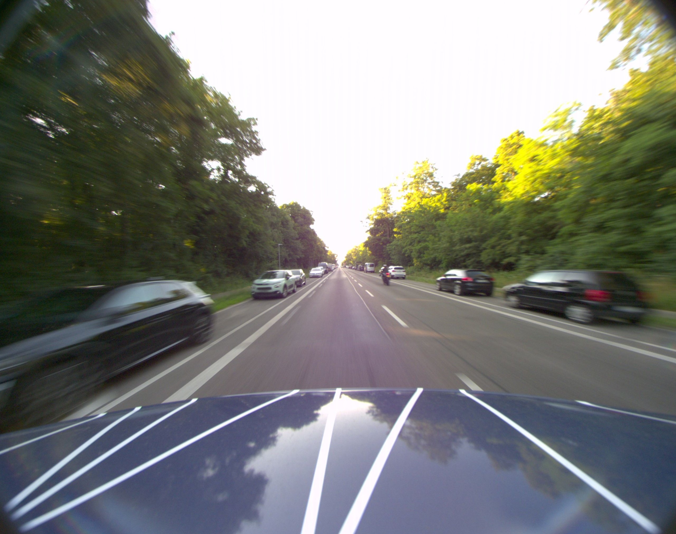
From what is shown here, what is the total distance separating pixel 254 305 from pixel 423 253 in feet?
103

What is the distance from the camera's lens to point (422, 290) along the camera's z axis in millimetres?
16450

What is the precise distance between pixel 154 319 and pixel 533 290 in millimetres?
10091

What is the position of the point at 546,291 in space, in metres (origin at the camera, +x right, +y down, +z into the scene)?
(6.23, 0.72, 7.12)

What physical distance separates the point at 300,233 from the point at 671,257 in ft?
181

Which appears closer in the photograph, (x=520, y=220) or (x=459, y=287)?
(x=459, y=287)

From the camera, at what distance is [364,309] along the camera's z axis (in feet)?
30.5

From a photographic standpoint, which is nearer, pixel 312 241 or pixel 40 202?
pixel 40 202

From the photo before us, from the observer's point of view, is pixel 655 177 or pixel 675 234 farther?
pixel 655 177

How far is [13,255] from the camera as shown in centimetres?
680

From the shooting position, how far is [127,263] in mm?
11415

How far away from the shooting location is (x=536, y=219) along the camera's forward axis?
65.3 ft

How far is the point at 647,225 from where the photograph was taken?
11.1m

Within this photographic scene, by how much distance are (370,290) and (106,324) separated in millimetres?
14154

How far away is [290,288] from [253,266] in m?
14.4

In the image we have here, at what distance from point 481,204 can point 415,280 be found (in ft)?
37.2

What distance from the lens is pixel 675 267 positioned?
9533mm

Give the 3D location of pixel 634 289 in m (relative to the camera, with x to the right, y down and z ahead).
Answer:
(7.43, 0.56, 5.96)

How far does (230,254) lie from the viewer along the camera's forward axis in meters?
25.8

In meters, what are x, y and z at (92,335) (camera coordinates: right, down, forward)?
(-3.05, 0.85, 3.00)

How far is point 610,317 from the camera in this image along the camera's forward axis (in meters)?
5.76

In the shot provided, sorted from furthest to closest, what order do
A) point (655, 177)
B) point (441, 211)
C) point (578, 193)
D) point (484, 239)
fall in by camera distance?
point (441, 211)
point (484, 239)
point (578, 193)
point (655, 177)

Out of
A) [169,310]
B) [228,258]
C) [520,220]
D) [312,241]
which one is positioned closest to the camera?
[169,310]
